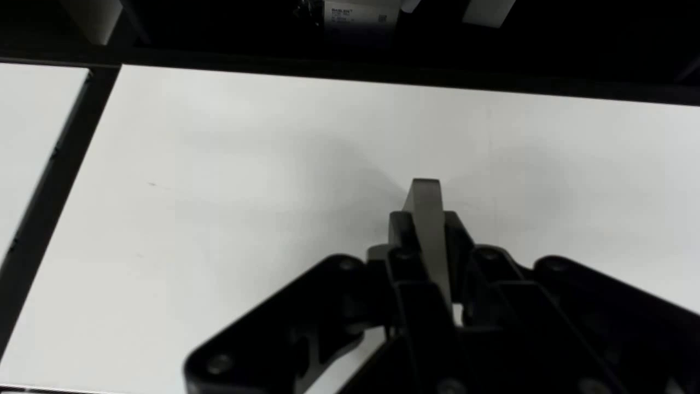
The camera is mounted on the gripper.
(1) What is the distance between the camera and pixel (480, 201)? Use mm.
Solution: Roughly 202 millimetres.
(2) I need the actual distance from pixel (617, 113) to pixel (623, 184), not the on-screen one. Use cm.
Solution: ~4.6 centimetres
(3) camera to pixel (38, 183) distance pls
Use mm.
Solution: Its depth is about 203 millimetres.
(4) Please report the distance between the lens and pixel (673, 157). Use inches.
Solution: 8.4 inches.
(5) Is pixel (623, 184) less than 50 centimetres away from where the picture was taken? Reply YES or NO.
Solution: YES
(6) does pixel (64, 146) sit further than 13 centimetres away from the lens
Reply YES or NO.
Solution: YES
